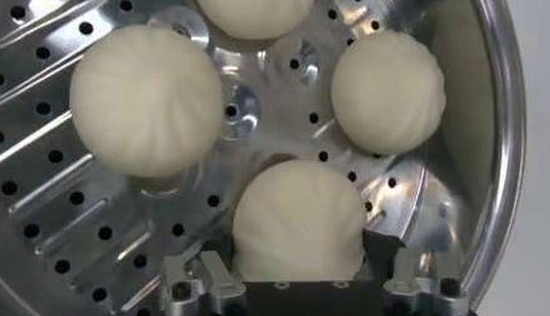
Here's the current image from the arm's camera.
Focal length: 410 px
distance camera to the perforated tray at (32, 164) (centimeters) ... 20.2
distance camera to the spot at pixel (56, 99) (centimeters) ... 20.8
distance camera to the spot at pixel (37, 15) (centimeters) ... 20.7
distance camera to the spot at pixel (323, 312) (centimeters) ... 14.7
